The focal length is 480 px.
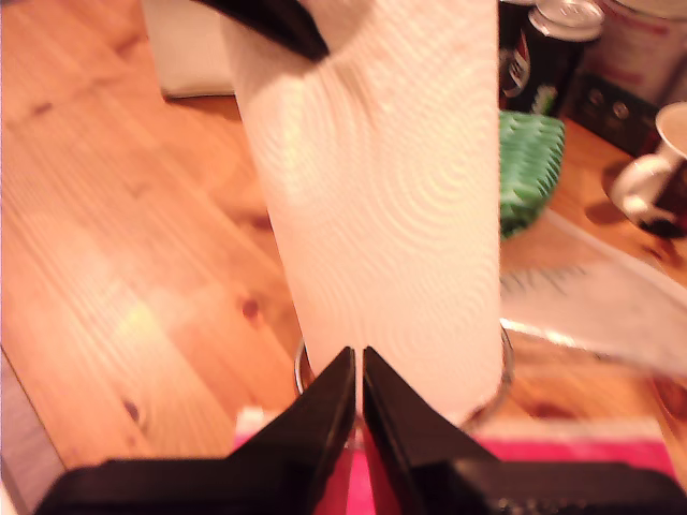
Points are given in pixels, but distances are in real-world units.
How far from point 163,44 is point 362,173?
389 mm

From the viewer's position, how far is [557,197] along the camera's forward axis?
0.43m

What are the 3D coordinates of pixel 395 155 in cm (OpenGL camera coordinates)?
(1.6, 3.7, -17.0)

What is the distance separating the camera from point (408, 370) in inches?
8.65

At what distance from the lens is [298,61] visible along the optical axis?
0.17 metres

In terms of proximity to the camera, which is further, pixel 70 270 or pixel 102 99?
pixel 102 99

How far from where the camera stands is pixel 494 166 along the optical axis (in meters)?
0.19

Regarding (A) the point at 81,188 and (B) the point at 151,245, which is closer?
(B) the point at 151,245

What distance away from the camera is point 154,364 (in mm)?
319

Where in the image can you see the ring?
(302, 371)

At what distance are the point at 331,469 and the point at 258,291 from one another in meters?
0.28

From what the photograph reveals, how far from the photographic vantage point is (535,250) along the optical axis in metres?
0.39

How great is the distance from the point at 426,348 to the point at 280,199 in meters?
0.09

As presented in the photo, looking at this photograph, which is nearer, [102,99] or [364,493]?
[364,493]

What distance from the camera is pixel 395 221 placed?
0.18 meters

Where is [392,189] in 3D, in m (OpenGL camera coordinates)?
(0.015, 0.026, -0.176)

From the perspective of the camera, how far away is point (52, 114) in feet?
1.59

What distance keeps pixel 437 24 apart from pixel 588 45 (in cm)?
31.7
